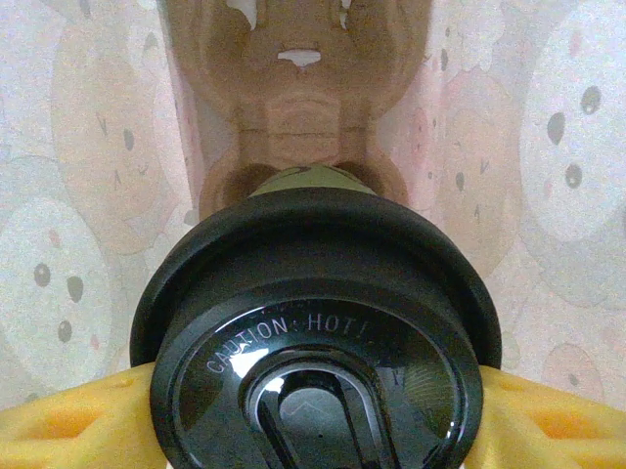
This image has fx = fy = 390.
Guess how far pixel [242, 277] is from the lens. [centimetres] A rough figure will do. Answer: about 7 centimetres
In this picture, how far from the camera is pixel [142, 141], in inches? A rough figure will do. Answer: about 5 inches
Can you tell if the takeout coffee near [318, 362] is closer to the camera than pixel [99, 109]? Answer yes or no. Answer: yes
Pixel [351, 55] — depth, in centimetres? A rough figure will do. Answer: about 18 centimetres
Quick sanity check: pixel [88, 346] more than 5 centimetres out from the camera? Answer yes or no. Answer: yes
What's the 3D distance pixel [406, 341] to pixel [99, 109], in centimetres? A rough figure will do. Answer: about 11 centimetres
